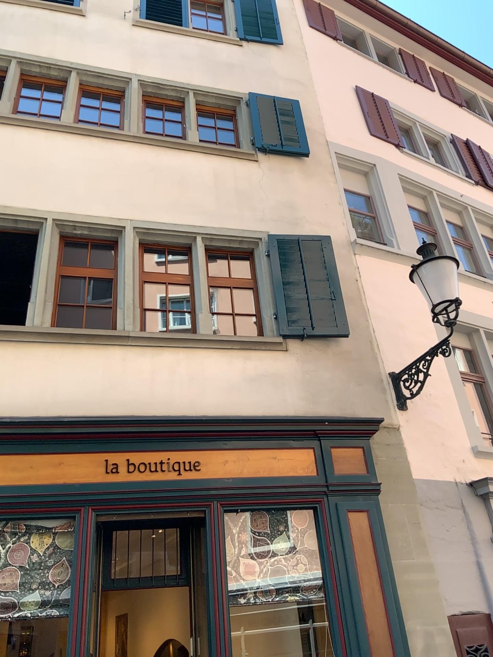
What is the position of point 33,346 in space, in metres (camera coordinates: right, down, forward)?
(-1.93, 0.18, 4.96)

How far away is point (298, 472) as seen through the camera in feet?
16.2

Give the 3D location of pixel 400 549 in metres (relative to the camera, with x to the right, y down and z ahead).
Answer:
(1.34, 1.95, 4.81)

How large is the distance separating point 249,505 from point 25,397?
213cm

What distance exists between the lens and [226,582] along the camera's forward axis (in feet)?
14.3

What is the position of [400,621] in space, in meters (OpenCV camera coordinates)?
(1.23, 2.36, 4.41)

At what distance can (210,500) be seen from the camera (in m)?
4.62

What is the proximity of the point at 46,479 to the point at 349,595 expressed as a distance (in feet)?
8.57

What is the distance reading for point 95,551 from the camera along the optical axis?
429 cm

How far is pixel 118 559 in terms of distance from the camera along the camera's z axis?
14.5ft

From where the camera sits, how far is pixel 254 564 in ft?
15.1

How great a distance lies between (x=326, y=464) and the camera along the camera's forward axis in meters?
4.97

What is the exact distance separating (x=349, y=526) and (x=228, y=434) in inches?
51.4

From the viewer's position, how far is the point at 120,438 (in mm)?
4711

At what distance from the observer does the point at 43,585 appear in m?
4.18
